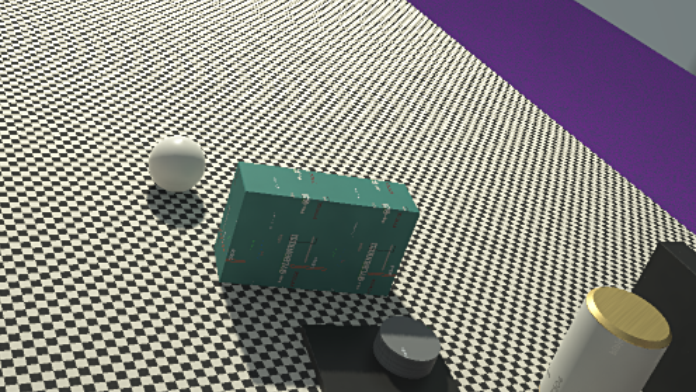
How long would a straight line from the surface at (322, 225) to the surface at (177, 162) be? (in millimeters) ~170 millimetres
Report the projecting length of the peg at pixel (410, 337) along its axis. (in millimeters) ~20 millimetres
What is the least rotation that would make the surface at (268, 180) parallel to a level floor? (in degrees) ~0 deg
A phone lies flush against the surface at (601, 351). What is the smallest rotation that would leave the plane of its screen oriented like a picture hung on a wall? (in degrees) ~0 deg
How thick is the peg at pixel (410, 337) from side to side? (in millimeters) ~54 millimetres
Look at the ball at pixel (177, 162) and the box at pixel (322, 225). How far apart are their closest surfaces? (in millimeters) ~75 millimetres
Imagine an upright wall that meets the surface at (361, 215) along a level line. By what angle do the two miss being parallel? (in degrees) ~0 deg
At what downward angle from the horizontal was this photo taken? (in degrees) ~29 deg
